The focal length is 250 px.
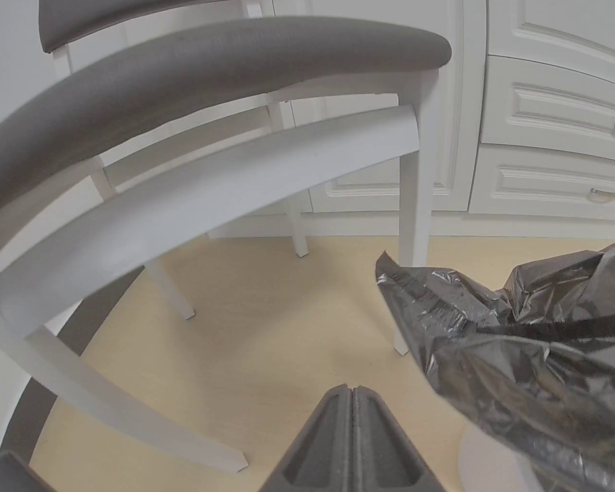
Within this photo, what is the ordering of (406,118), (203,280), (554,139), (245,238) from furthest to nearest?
(245,238) > (203,280) > (554,139) > (406,118)

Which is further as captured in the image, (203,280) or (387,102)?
(203,280)

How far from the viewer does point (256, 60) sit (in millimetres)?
94

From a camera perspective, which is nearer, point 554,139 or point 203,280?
point 554,139

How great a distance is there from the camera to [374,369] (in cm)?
38.4

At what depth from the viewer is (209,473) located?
0.29 metres

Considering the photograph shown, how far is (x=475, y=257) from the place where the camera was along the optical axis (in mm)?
530

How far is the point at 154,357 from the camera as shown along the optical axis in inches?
19.78

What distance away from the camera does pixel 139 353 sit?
1.702ft

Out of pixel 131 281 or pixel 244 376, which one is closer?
pixel 244 376

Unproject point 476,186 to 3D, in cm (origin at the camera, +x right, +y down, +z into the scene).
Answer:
(39.1, -14.7, 49.8)

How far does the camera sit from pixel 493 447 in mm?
220

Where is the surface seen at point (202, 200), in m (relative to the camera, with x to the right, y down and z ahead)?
(-0.055, -0.024, 0.128)

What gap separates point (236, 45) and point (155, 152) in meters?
0.38

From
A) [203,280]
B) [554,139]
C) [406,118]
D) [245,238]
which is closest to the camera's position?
[406,118]

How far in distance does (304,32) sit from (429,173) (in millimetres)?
162

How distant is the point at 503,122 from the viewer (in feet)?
1.27

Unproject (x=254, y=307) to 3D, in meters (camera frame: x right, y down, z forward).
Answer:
(-0.124, 0.138, 0.562)

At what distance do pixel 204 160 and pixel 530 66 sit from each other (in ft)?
1.93

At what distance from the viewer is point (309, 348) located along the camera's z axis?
1.463 feet

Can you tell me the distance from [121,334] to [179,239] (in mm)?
672

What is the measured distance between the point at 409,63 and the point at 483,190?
51.3 centimetres

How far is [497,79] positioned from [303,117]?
408mm
